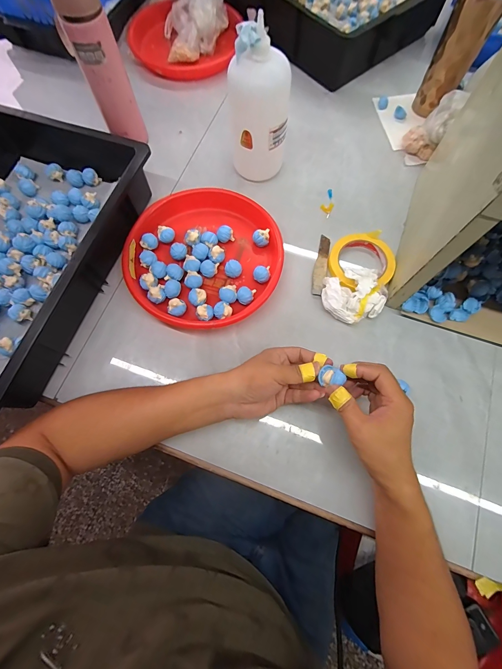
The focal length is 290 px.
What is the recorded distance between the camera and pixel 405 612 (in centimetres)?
31.4

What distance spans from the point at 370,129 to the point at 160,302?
0.548m

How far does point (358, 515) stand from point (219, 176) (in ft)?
1.958

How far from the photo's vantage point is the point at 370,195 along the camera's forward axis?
1.782 feet

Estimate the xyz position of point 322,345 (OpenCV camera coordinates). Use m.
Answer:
(0.111, 0.018, 0.458)

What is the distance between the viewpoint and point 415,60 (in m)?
0.659

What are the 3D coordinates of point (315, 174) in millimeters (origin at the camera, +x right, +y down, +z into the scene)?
(122, -304, 558)

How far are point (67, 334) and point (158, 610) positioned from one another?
35.8 cm

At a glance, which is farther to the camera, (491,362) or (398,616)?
(491,362)

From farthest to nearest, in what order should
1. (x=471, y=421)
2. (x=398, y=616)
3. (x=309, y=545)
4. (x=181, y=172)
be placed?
(x=181, y=172) → (x=309, y=545) → (x=471, y=421) → (x=398, y=616)

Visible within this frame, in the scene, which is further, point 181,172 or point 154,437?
point 181,172

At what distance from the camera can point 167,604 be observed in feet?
0.962

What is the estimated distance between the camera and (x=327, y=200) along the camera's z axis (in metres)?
0.539

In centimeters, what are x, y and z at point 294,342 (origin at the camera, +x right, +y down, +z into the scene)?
(6.8, 1.3, 45.7)

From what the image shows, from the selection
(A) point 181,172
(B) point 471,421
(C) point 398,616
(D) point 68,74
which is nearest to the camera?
(C) point 398,616

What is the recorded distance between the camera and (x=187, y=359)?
45.5 centimetres

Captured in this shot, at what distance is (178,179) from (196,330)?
30.7 centimetres

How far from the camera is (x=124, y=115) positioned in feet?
1.696

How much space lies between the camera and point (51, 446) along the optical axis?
0.341m

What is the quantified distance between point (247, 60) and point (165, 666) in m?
0.662

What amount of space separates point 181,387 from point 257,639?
0.305 m

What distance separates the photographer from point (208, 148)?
1.913 feet
